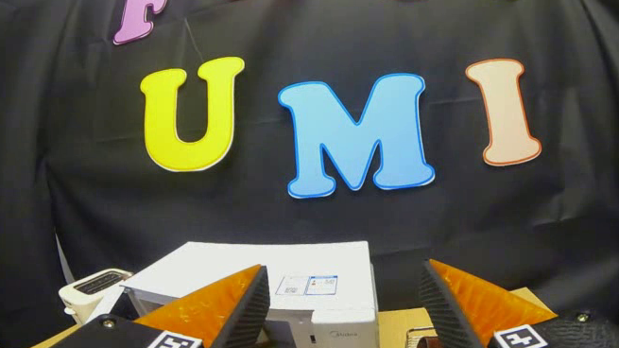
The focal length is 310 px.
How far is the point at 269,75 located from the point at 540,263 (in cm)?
94.0

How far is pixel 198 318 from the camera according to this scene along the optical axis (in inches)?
4.01

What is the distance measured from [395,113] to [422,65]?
0.529 feet

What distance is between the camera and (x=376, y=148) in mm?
720

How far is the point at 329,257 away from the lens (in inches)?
22.20

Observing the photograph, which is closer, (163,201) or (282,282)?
(282,282)

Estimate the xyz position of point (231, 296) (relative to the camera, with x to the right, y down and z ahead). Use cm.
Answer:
(-3.7, 6.4, 12.5)

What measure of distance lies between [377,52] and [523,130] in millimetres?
449

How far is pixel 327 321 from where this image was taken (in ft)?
1.162

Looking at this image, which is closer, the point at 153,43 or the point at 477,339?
the point at 477,339

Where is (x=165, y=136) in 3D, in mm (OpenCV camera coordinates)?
(-382, -101, 731)

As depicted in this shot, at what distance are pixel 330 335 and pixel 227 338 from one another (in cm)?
32.5

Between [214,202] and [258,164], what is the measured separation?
0.541ft

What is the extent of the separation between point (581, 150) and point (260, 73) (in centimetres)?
90.3

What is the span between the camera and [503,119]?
25.41 inches

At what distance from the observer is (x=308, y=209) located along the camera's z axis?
74.2cm

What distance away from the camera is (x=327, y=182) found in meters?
0.731

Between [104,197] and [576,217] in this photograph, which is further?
[104,197]

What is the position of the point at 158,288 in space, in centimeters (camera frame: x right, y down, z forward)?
(-26.0, 22.7, 43.6)

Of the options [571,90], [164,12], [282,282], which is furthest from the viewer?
[164,12]

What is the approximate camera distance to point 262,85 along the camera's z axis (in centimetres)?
71.9

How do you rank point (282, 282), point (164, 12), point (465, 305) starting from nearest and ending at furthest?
point (465, 305), point (282, 282), point (164, 12)

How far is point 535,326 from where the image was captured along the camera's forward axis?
6.6 cm
